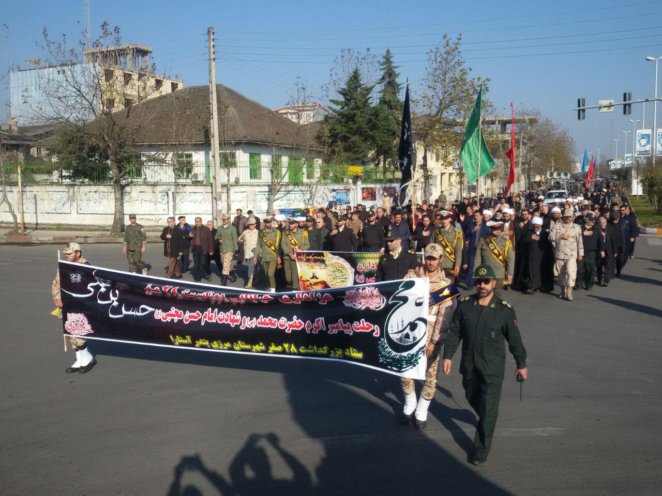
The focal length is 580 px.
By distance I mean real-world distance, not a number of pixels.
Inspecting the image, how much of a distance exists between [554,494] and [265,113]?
39.9 meters

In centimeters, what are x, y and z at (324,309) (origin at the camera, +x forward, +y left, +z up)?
(664, 8, -70)

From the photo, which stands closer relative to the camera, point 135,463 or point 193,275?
point 135,463

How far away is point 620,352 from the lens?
8523 millimetres

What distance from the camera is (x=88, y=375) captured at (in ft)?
25.3

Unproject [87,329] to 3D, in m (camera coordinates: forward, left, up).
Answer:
(7.57, 3.15, -1.06)

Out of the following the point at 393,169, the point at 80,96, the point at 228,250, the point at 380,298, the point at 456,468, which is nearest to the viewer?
the point at 456,468

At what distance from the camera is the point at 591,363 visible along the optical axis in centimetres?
797

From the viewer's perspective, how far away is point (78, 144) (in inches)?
1165

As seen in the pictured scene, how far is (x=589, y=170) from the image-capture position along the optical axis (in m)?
45.0

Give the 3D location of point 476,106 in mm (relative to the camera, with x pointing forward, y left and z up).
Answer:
(18516, -4592, 4477)

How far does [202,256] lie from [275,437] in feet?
34.6

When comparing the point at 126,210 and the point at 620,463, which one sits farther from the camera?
the point at 126,210

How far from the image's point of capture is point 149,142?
33.6 meters

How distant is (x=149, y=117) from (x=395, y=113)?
2756 cm

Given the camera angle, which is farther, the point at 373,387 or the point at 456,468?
the point at 373,387

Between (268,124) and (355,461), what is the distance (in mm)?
35896

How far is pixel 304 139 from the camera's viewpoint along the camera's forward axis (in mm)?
38688

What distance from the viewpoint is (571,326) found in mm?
10188

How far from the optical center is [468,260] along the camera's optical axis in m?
15.0

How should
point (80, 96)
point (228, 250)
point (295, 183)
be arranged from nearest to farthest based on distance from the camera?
point (228, 250) → point (80, 96) → point (295, 183)

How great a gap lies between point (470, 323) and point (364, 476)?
1598 millimetres

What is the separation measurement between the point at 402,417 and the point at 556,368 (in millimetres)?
2880
